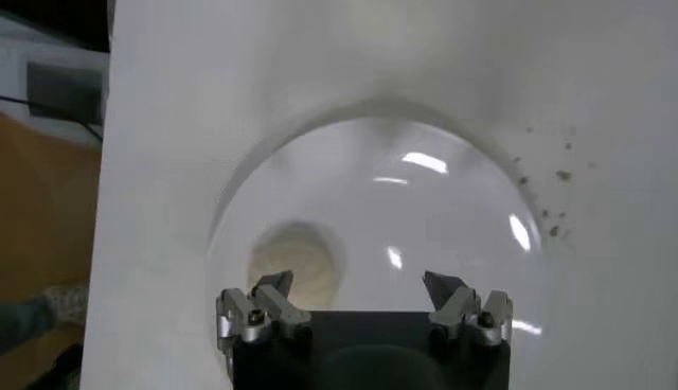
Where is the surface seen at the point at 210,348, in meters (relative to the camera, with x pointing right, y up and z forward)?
(-0.130, -0.148, 0.338)

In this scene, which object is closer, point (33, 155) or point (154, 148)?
point (154, 148)

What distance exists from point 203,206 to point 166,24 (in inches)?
6.73

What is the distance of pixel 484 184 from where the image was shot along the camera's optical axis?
1.058 ft

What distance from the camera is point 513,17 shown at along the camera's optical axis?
13.09 inches

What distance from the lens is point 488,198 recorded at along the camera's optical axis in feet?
1.069

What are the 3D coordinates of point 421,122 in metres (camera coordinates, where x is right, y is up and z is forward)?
(0.075, 0.071, 0.335)

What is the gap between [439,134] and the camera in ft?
1.016

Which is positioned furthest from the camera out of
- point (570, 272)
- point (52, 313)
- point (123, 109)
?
point (52, 313)

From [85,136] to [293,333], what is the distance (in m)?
0.921

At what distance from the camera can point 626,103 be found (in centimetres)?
34.3

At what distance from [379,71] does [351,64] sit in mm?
28

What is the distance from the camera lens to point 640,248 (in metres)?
0.352

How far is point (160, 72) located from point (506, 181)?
0.336 m

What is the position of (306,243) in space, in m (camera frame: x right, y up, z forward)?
(-0.035, -0.044, 0.331)

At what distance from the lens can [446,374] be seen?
0.128 metres

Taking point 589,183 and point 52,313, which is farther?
point 52,313

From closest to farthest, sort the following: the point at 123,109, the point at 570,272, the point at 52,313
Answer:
1. the point at 123,109
2. the point at 570,272
3. the point at 52,313

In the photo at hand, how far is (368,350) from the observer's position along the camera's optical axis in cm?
13.9

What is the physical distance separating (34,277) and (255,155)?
43.12 inches

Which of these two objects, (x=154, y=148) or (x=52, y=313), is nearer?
(x=154, y=148)

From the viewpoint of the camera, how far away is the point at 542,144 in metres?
0.342

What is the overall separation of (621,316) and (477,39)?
31.9cm
